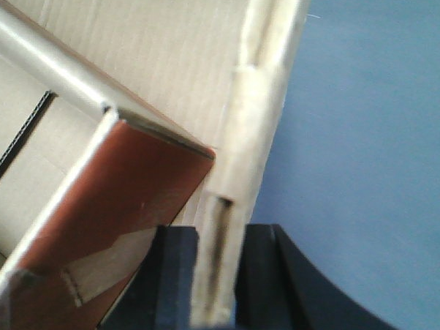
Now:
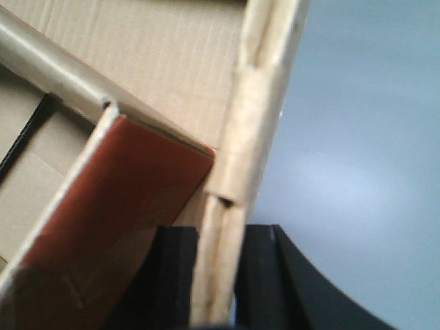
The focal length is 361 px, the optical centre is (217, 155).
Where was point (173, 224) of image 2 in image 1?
[173, 224]
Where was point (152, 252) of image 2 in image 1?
on the gripper
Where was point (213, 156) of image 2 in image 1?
[213, 156]
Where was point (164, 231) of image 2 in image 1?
on the gripper
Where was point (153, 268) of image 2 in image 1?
on the gripper
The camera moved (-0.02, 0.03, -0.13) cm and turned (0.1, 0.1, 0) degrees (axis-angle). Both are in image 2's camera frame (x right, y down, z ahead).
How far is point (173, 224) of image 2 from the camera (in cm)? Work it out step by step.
Match in image 1: (173, 224)
Lens distortion: small
Corrected for the turn = (173, 224) rotated by (-0.1, -0.1, 0) degrees = (172, 225)
Disparity in x = 172 - 173 = -1 px, too small to triangulate
Estimated depth: about 19.9 cm
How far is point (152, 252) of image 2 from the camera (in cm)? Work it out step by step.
Match in image 1: it moves with the camera, so can't triangulate
Estimated depth: about 9.7 cm
